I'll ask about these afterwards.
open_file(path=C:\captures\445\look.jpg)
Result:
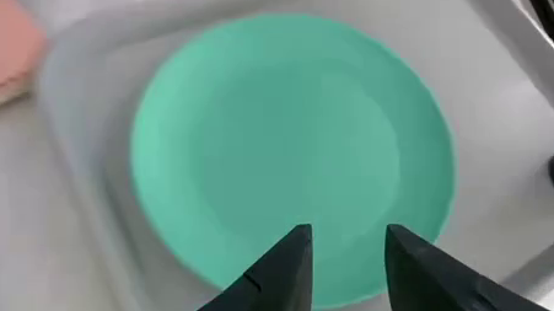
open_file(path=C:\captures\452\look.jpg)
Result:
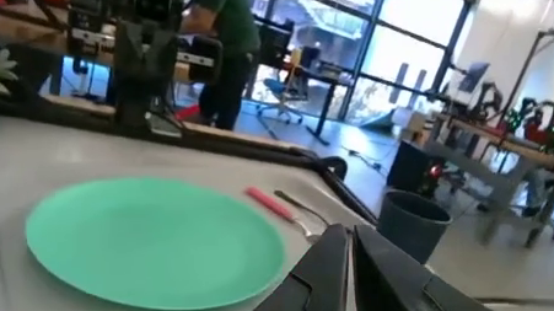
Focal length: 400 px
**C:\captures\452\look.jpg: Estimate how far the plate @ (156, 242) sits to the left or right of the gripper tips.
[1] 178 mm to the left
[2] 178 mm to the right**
1

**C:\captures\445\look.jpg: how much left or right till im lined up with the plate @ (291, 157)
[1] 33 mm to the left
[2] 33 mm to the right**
1

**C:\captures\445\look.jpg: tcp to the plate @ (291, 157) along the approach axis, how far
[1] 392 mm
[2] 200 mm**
2

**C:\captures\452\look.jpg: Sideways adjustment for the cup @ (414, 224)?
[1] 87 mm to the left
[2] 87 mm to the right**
2

